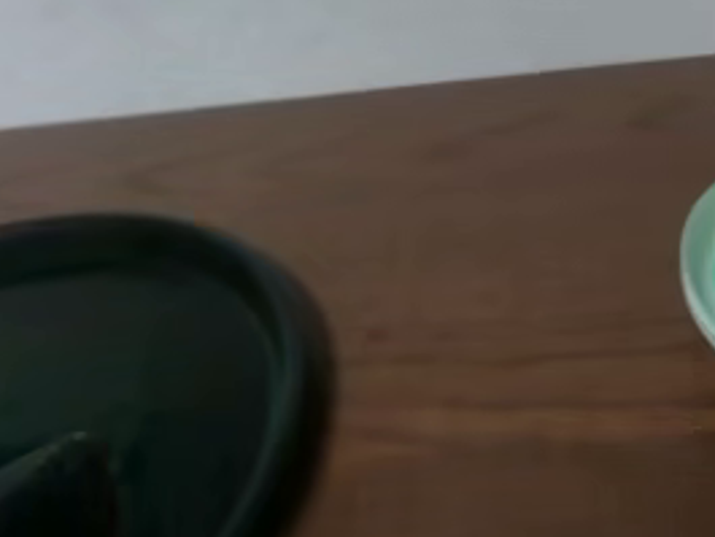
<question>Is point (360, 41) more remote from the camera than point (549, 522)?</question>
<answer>Yes.</answer>
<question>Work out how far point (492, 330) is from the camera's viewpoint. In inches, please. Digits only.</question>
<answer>15.5</answer>
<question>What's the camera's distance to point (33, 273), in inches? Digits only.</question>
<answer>20.8</answer>
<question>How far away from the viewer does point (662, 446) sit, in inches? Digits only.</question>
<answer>12.3</answer>
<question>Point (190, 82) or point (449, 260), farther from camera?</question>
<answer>point (190, 82)</answer>
